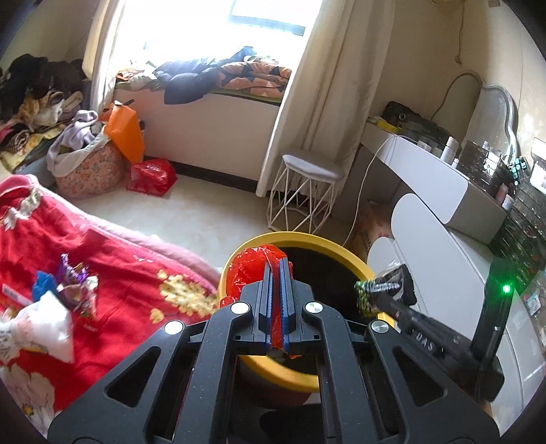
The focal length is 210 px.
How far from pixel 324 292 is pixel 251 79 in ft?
4.048

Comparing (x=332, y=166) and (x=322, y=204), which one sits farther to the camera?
(x=322, y=204)

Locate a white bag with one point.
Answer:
(44,321)

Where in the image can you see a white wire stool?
(307,191)

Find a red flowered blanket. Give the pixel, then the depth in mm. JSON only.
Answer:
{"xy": [112, 273], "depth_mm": 217}

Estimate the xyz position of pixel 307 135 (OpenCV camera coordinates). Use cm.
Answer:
(20.5, -48.8, 117.3)

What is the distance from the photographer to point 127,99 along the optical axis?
1.141 metres

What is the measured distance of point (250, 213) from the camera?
1.325 meters

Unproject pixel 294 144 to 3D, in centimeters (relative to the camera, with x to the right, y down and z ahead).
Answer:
(12.6, -42.6, 117.0)

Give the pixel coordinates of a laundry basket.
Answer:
(88, 163)

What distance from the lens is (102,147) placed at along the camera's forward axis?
0.907 m

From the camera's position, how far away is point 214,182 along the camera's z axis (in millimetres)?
1507

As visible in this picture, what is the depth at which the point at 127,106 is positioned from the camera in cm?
106.8

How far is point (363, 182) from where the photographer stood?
1.278 m

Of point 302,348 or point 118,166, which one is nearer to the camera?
point 302,348

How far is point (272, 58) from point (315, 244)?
1336 mm

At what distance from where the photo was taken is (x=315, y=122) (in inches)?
44.24

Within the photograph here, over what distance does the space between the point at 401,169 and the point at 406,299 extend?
660 mm

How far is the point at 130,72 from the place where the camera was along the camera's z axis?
3.636ft

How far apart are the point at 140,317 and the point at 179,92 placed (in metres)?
1.369

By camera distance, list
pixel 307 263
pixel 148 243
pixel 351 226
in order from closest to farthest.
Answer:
pixel 148 243
pixel 307 263
pixel 351 226

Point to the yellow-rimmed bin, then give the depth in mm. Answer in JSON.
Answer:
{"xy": [344, 254], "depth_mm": 367}

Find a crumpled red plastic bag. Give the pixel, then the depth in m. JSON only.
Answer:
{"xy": [250, 269], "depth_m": 0.129}
